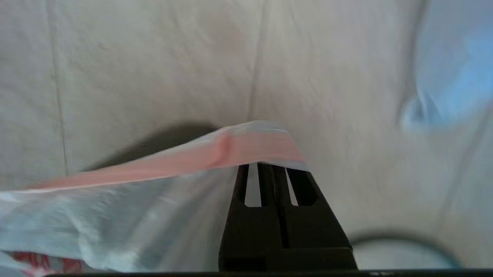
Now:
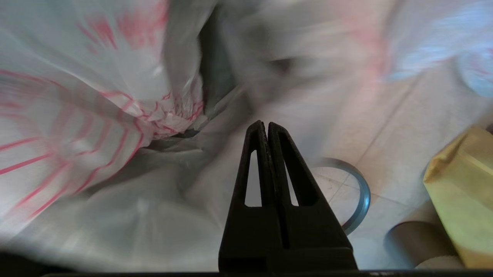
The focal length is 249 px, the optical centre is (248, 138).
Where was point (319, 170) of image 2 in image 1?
[375, 249]
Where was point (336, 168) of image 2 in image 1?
[400, 244]
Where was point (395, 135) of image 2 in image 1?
[481, 192]
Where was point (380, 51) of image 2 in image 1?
[408, 93]
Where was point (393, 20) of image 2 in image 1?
[413, 53]
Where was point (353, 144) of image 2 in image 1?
[414, 212]
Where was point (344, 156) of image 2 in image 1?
[407, 228]
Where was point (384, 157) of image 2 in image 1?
[475, 223]
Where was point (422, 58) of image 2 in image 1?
[464, 95]
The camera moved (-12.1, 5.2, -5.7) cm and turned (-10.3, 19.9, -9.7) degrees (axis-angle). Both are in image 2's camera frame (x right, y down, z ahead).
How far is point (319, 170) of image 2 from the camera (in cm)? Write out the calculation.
In image 1: (375, 249)
Lens distortion: small
Without the rotation = (375, 249) rotated by (10.3, -19.9, 9.7) degrees = (262, 201)
Shift in x = 262 − 319 = -57 px
Pixels from centre = 262 − 248 = 14 px
Depth = (focal length × move right − pixels from centre × move ahead) / shift = (249 × (-12.1) − 14 × (-5.7)) / (-57) = (-3012.9 − (-79.8)) / (-57) = -2933.1 / (-57) = 51.5 cm
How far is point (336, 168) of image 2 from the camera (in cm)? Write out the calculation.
In image 1: (400, 244)
Lens distortion: small
Without the rotation = (400, 244) rotated by (10.3, -19.9, 9.7) degrees = (281, 198)
Shift in x = 281 − 336 = -55 px
Pixels from centre = 281 − 248 = 33 px
Depth = (focal length × move right − pixels from centre × move ahead) / shift = (249 × (-12.1) − 33 × (-5.7)) / (-55) = (-3012.9 − (-188.1)) / (-55) = -2824.8 / (-55) = 51.4 cm
